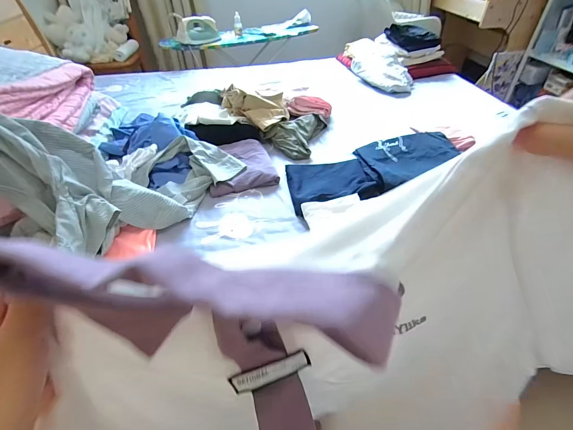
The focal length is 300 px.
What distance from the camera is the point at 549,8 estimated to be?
1477mm

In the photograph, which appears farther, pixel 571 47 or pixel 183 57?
pixel 183 57

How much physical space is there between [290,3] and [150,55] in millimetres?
1023

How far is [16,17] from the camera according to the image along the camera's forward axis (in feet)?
4.081

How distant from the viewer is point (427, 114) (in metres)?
1.068

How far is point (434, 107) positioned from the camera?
1099mm

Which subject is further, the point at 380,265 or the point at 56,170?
the point at 56,170

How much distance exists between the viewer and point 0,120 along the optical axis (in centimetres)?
56.1

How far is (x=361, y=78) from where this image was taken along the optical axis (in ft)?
4.362

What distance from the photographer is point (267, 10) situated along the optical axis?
2127mm

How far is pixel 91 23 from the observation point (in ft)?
5.666

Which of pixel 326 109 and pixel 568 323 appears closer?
pixel 568 323

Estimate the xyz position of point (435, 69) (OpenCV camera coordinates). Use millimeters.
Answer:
(668, -657, 1358)

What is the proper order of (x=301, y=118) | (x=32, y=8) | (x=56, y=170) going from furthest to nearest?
1. (x=32, y=8)
2. (x=301, y=118)
3. (x=56, y=170)

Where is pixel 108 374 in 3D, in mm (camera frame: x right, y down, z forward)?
(-132, 118, 224)

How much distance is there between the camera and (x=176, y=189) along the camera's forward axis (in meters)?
0.769

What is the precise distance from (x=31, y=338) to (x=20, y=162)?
551 mm

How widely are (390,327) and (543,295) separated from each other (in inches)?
6.95

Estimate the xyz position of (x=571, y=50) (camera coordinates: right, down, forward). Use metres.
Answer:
(1.373, -0.796, 1.458)

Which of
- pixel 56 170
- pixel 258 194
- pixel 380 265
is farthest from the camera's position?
pixel 258 194

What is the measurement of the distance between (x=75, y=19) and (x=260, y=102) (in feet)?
4.979

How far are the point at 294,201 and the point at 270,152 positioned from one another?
0.262m

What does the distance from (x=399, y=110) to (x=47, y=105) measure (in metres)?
1.110
